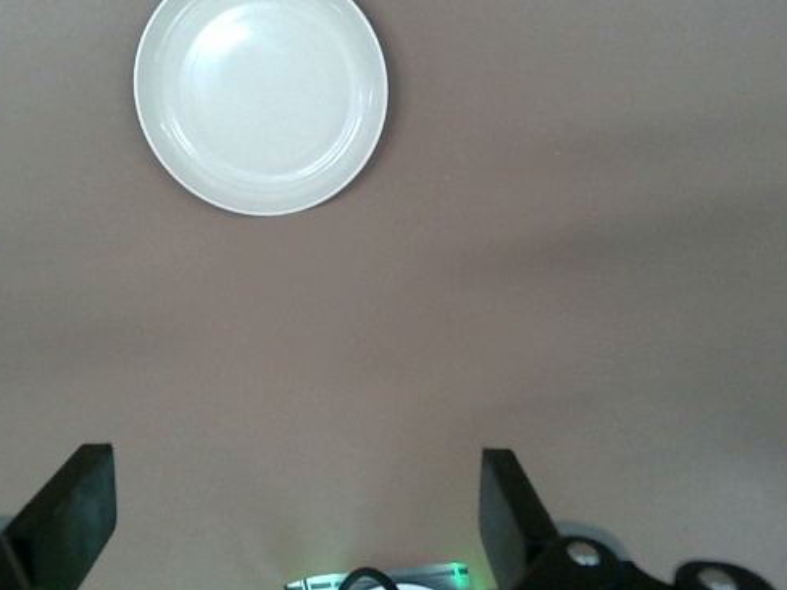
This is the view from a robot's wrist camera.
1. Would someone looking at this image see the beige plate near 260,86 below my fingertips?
no
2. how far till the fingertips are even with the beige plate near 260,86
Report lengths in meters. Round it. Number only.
0.36
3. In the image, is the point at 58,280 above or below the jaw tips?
above
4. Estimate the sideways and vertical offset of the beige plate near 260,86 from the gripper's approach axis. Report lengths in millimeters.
54 left and 139 up
